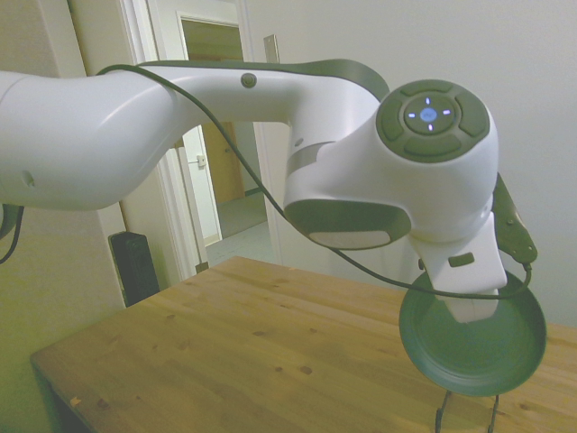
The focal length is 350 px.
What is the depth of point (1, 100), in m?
0.253
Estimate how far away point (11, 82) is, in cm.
26.3
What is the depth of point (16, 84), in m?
0.265
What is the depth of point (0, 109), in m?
0.252
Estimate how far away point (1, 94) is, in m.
0.255
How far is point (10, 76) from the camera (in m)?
0.270
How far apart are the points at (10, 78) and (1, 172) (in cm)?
7.3
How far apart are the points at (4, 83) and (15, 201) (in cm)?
9.1
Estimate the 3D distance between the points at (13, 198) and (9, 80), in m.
0.090
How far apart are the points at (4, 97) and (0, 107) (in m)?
0.008
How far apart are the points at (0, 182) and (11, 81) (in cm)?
7.6
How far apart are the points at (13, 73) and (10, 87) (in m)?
0.027
